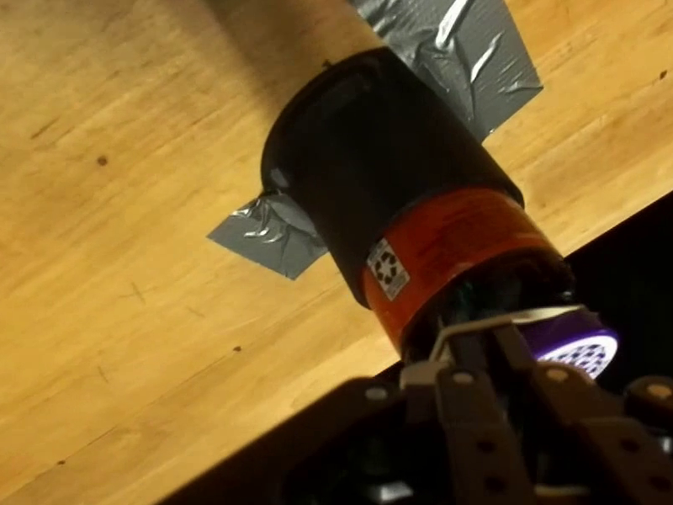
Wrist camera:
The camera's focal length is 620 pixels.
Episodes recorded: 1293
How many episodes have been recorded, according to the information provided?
1293 episodes.
Say which is nearer to the lens: the point at (463, 236) or the surface at (357, 68). Use a full sentence.
Comparing the point at (463, 236) and the surface at (357, 68), the smaller distance from the camera belongs to the point at (463, 236).
How far from the surface at (399, 181) is the duct tape at (459, 46), in centimetres? Use a full sentence.
The actual distance between the duct tape at (459, 46) and the surface at (399, 181) is close to 7.7 centimeters.
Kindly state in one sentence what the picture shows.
The picture shows a robotic gripper at the purple-capped end of a dark cylindrical object with an orange band, which rests on a wooden surface with silver tape.
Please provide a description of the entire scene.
A dark cylindrical container with an orange band lies on a light wooden surface, with pieces of silver tape on either side of it. A dark mechanical gripper reaches in from the bottom of the view, near a purple cap with a white patterned top. The area beyond the edge of the wood is very dark.
the depth at the duct tape at (459, 46), in centimetres? Use a full sentence.
From where the picture was taken, the duct tape at (459, 46) is about 26.7 centimeters away.
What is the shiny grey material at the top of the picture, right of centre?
A piece of silver duct tape.
Any idea how far the point at (463, 236) is from the surface at (357, 68), in centimetres? Use a full sentence.
In the real scene, the point at (463, 236) and the surface at (357, 68) are separated by 8.5 centimeters, point to point.
